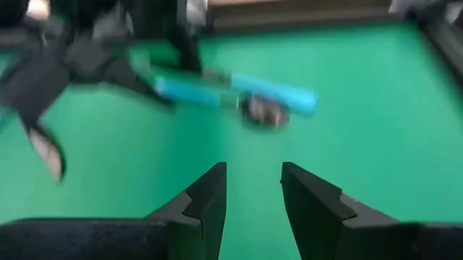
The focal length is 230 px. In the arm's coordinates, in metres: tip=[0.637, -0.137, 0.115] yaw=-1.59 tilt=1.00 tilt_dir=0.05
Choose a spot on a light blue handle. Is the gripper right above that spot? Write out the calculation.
Light blue handle: at (298, 97)
Where the gripper would land: (258, 228)
Gap right in the image ≈ 0.053 m
Gap up in the image ≈ 0.137 m
Image right, in the arm's axes = (cos(yaw), sin(yaw)) = (cos(-1.59), sin(-1.59)) = (-0.019, -1.000)
Image up, in the arm's axes = (-sin(yaw), cos(yaw)) = (1.000, -0.019)
Move = gap right × image right + gap up × image up = 0.053 × (-0.019, -1.000) + 0.137 × (1.000, -0.019) = (0.136, -0.056) m
Goal = tip + move = (0.637, -0.137) + (0.136, -0.056) = (0.773, -0.193) m
Distance to move = √(0.136² + (-0.056)²) = 0.147 m
Lined up (within 0.02 m)? 0.147 ≥ 0.02, so no
